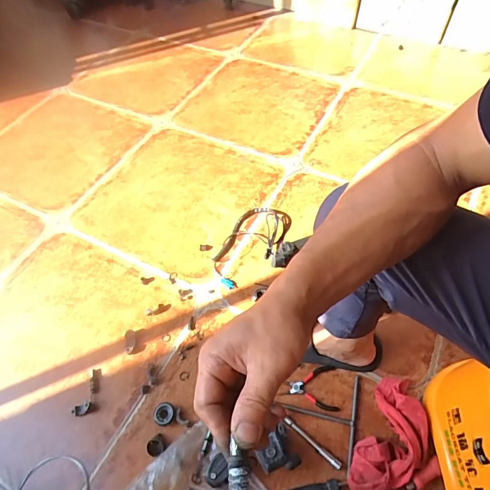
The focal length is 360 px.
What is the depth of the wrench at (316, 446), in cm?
67.1
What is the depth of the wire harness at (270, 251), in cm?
92.3
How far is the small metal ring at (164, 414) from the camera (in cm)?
70.9
